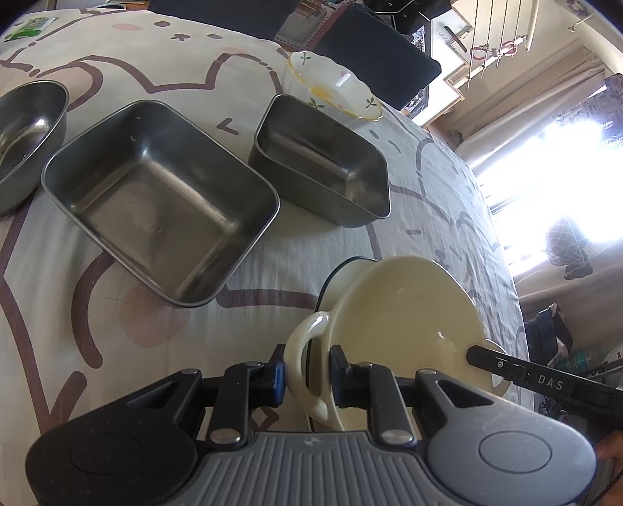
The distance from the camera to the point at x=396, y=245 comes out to 32 cm.
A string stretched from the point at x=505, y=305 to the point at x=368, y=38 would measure 84 cm.
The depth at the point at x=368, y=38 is 64 cm.
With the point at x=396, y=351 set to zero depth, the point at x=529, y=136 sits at 167 cm.
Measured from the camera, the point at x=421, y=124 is 208 cm away.
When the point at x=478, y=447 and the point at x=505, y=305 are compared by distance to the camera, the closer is the point at x=478, y=447.
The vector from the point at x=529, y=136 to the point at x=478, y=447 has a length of 307 cm.
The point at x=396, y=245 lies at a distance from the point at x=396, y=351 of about 15 cm.
